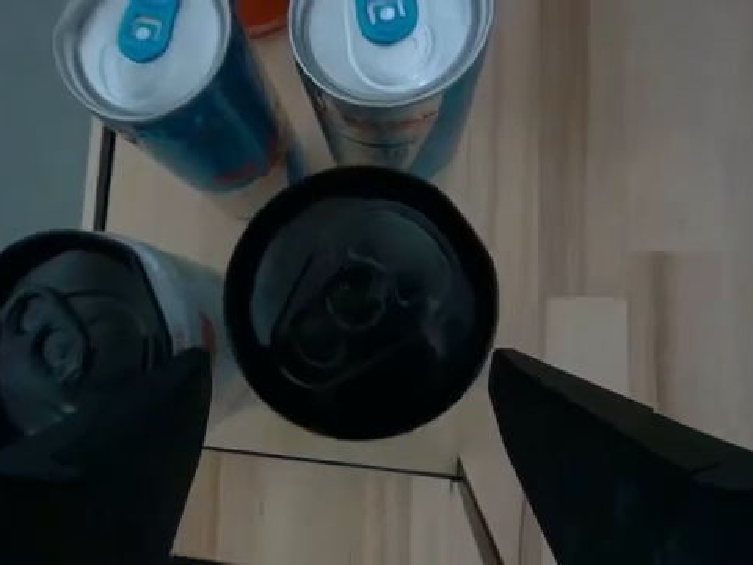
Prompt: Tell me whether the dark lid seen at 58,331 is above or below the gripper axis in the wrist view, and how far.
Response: up by 0.4 in

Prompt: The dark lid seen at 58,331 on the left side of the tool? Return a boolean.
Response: true

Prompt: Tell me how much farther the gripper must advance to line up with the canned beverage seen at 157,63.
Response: 2.1 in

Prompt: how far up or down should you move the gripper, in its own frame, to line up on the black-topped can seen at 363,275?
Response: up by 0.8 in

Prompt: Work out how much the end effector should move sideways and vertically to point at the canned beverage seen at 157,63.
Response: left by 2.1 in, up by 2.6 in

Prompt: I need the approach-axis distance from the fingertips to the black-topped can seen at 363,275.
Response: 0.3 in

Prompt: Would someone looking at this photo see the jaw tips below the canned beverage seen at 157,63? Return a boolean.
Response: true

